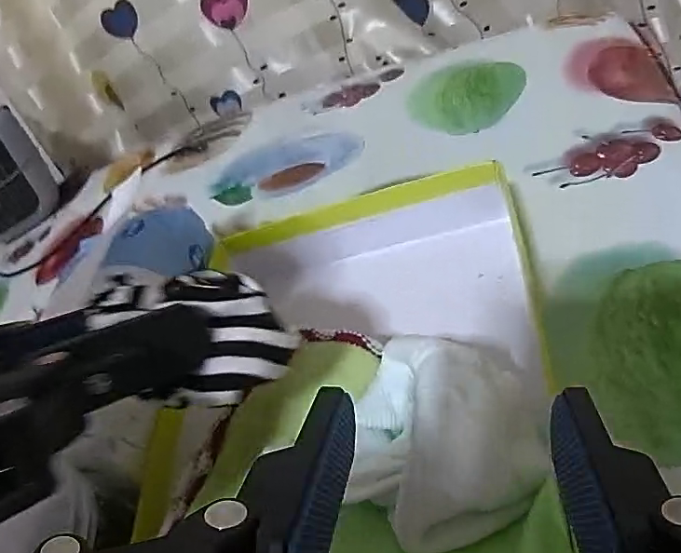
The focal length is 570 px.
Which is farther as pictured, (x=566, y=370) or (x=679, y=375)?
(x=566, y=370)

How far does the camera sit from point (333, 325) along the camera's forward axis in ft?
0.873

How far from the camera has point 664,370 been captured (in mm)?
179

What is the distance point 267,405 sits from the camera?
0.647 feet

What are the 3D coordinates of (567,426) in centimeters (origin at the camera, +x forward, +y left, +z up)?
(9.9, -4.2, -2.9)

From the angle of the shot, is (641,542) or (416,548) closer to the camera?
(641,542)

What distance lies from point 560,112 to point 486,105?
2.18 inches

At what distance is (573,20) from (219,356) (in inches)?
14.39

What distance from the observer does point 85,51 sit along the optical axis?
603 mm

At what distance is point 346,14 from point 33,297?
422mm

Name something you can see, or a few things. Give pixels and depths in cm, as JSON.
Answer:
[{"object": "yellow-rimmed box", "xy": [529, 277], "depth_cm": 19.5}, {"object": "white sock", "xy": [461, 436], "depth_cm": 15.1}]

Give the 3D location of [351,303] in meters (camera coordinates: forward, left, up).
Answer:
(0.273, -0.005, -0.013)

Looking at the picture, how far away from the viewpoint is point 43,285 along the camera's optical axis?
1.496 feet

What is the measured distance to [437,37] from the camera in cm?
54.7

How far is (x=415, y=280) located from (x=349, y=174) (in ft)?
0.392

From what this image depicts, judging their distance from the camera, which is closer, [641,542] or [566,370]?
[641,542]

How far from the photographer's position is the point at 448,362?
16.5cm

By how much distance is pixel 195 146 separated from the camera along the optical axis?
508mm
